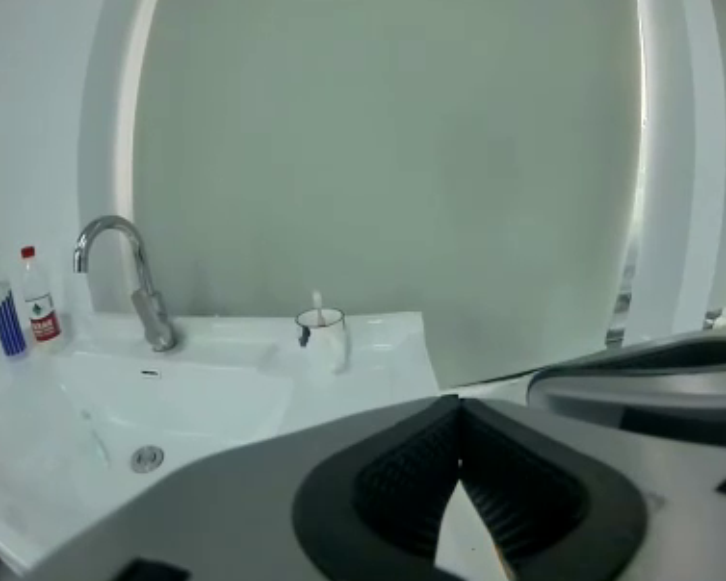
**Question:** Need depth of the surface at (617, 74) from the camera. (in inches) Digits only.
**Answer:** 20.8

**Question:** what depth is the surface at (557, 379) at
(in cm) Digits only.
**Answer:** 9.3

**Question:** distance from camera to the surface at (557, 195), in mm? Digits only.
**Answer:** 674

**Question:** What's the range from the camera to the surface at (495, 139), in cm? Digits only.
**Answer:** 63.4

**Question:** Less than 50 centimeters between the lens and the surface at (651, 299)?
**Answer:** no

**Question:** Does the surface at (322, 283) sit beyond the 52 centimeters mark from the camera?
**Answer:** yes

